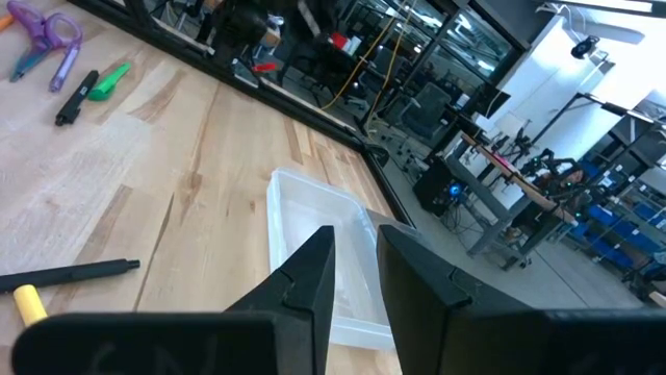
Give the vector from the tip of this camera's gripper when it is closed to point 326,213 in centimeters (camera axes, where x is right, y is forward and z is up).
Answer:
(-1.6, 33.1, -1.4)

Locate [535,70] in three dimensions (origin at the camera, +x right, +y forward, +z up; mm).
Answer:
(2450, 4025, 1398)

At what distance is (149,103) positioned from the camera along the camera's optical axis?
0.439 meters

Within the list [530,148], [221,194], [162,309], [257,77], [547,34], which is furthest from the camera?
[547,34]

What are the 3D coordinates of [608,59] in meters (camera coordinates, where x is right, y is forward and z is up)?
(3.141, 3.798, 1.439)

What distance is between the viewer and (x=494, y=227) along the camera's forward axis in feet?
9.959

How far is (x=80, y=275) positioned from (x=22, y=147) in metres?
0.139

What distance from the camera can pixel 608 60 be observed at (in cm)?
379.7

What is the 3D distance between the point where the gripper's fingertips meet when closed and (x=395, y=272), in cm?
2.2

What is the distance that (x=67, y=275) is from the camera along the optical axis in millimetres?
207

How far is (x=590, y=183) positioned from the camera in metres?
3.172

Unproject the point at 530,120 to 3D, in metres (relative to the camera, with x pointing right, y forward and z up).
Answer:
(2.372, 4.007, 0.796)

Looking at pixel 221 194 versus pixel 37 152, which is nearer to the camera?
pixel 37 152

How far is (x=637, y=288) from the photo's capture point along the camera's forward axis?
4327 mm

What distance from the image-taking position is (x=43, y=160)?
27.2 cm

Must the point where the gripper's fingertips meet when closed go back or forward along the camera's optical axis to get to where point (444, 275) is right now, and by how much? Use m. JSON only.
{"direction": "back", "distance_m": 0.036}

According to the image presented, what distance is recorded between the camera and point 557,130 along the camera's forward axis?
3.646 metres

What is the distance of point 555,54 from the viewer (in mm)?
3967

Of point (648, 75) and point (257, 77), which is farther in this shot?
point (648, 75)

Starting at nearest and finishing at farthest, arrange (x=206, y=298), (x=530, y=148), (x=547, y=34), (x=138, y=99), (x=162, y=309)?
(x=162, y=309) → (x=206, y=298) → (x=138, y=99) → (x=530, y=148) → (x=547, y=34)

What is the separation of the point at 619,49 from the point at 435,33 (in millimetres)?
2042

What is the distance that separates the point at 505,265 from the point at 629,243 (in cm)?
235.4

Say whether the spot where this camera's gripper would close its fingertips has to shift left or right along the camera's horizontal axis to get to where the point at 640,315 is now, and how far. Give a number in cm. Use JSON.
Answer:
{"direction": "right", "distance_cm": 2.4}

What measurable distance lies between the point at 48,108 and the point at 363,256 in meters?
0.357

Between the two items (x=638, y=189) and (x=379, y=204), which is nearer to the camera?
(x=379, y=204)

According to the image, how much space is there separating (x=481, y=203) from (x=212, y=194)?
138.46 inches

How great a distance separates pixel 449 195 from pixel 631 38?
2.713 m
